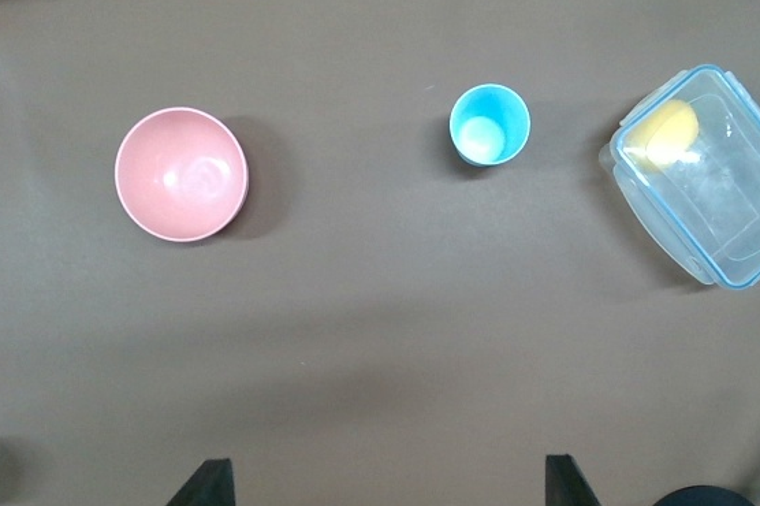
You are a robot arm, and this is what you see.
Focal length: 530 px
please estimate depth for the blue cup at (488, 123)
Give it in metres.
~0.578 metres.
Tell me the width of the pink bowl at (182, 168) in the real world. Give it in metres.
~0.132 metres.
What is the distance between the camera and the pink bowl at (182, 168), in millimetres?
~568 millimetres.
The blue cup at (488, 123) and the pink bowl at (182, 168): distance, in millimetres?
~335 millimetres.
